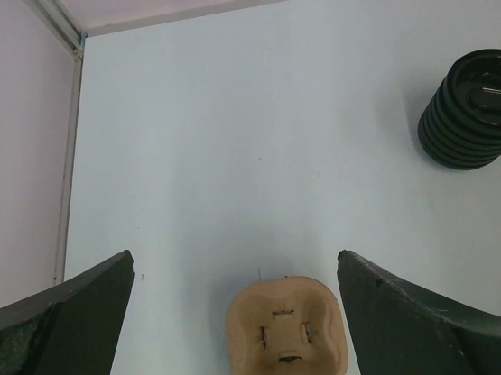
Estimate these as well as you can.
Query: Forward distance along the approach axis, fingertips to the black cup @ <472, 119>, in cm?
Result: 18.7 cm
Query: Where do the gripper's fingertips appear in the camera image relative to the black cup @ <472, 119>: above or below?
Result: below
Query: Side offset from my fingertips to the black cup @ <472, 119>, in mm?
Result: right by 214 mm
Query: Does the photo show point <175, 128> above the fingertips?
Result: yes
